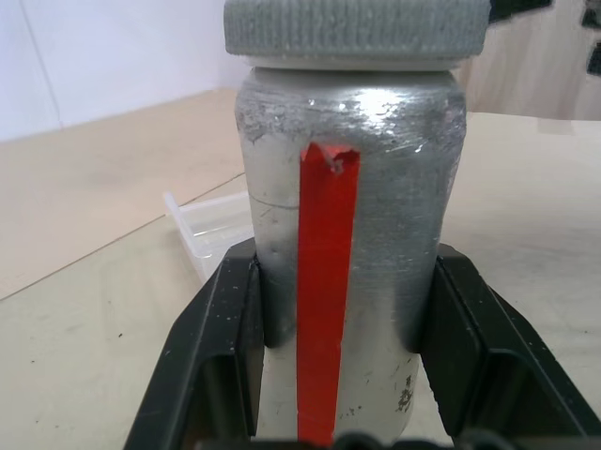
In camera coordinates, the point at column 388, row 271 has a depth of 3 inches.
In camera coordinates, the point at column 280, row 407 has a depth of 4 inches.
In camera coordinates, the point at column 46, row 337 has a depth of 8 inches.
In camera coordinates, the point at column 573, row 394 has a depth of 2 inches.
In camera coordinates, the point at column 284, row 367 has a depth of 3 inches.
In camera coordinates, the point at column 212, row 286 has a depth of 3 inches.
